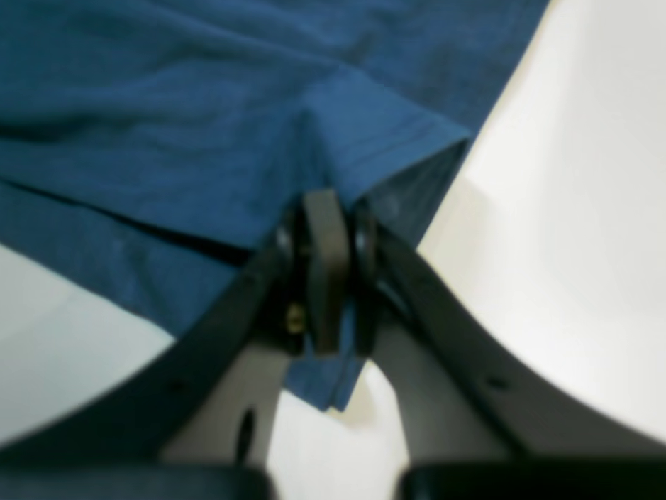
| depth to the spot at (571, 311) | 0.163 m. |
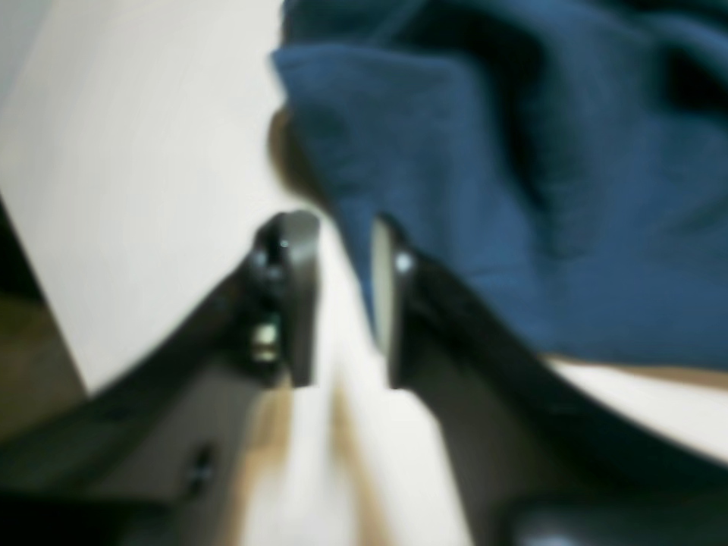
| depth to the spot at (153, 250) | 0.223 m. |
